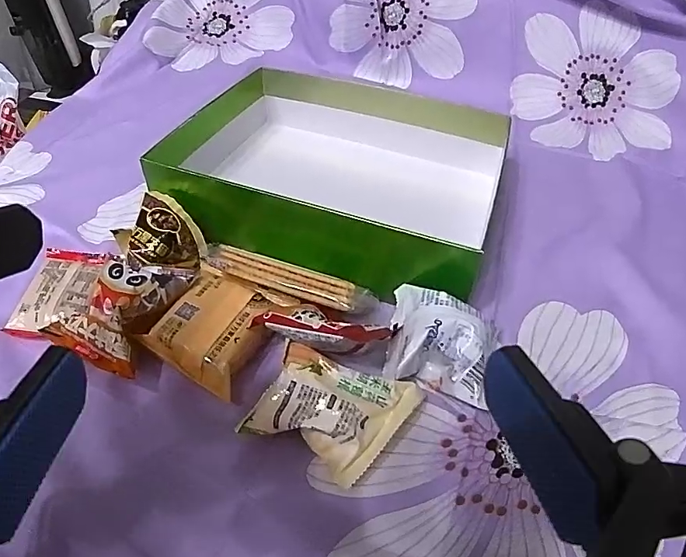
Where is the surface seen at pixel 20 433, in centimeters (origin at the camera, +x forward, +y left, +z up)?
(7.1, 5.9, -3.2)

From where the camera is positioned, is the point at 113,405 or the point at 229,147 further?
the point at 229,147

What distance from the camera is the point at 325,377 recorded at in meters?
0.260

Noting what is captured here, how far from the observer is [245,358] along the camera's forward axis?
0.289 m

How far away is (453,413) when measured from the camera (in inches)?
11.02

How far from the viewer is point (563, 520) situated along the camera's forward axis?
0.075 m

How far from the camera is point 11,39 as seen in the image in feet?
4.450

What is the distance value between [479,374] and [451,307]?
44 millimetres

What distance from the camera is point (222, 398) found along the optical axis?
268 millimetres

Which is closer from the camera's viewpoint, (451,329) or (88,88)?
(451,329)

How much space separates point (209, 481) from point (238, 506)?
0.074ft

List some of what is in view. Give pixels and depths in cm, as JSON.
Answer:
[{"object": "gold-black pouch", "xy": [165, 235], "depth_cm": 31.8}, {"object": "tan packet", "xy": [211, 328], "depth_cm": 28.5}, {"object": "white-green packet", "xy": [336, 410], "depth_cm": 24.4}]

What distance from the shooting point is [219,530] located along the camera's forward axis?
0.729 ft

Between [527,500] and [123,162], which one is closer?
[527,500]

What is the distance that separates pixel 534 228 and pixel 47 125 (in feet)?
1.870

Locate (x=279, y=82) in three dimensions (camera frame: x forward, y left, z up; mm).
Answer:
(467, 65, 205)

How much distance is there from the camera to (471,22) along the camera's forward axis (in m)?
0.556

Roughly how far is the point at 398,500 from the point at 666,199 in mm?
423
